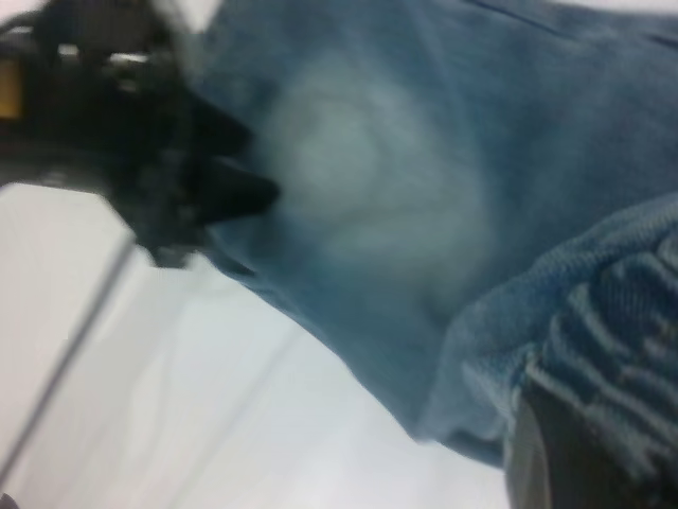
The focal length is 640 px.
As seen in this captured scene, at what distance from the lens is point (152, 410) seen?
466mm

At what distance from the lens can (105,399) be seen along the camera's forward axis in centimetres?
50.4

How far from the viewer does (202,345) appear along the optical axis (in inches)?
17.27

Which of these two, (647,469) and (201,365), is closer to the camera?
(647,469)

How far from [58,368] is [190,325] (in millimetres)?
172

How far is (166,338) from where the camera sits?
464 mm

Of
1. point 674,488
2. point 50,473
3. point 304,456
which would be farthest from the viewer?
point 50,473

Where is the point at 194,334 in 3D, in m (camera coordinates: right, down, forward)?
(-0.096, 0.052, 0.445)

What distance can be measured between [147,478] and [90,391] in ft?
0.32

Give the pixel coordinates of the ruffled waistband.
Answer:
(625,319)

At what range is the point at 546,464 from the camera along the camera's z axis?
0.10 metres

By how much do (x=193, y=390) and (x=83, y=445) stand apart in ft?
0.47

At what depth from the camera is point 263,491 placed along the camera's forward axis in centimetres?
39.4

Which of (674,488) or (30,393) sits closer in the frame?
(674,488)

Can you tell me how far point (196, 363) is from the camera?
1.448 ft

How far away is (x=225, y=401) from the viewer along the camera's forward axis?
0.42m

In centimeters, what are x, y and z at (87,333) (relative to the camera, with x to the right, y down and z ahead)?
(-20.0, 6.0, 52.7)
